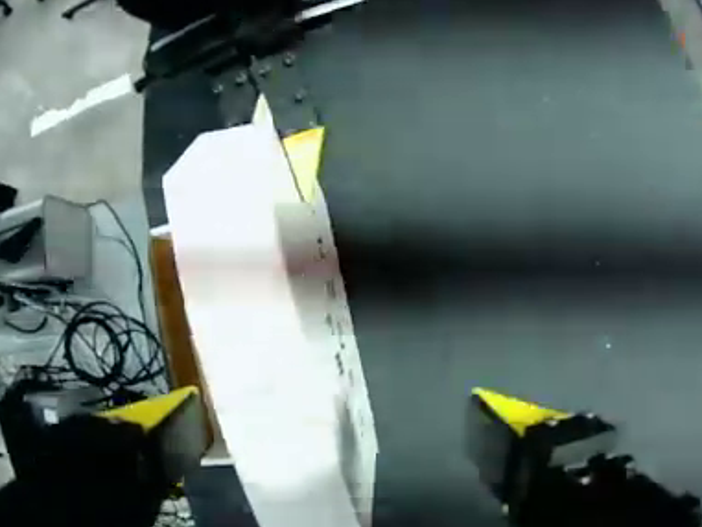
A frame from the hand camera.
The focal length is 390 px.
Seen from the camera, of the surface at column 161, row 117 and the surface at column 61, row 297 the further one is the surface at column 61, row 297.
Measured from the camera, the surface at column 334, row 181 is 32.3cm away.
The camera is separated from the surface at column 433, row 249 by 31.8cm.
The straight-line distance between the surface at column 61, row 297 and the surface at column 433, row 249 is 113.1cm.
The 3D distance between the surface at column 334, row 181 and the surface at column 135, row 168 comes to 109.3cm.
